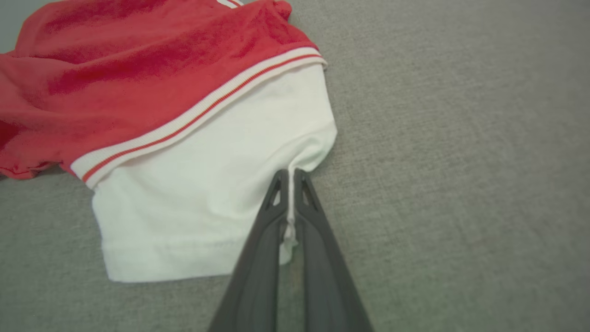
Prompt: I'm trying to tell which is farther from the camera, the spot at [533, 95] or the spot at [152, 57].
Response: spot at [152, 57]

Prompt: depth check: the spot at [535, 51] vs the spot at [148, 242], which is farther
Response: spot at [535, 51]

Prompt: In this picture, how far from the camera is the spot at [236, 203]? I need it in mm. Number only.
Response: 104

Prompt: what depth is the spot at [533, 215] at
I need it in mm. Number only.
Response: 91

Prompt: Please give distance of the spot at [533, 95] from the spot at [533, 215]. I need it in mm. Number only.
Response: 71

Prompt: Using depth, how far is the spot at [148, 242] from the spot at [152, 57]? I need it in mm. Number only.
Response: 129

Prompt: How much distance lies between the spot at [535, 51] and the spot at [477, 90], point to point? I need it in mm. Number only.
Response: 59

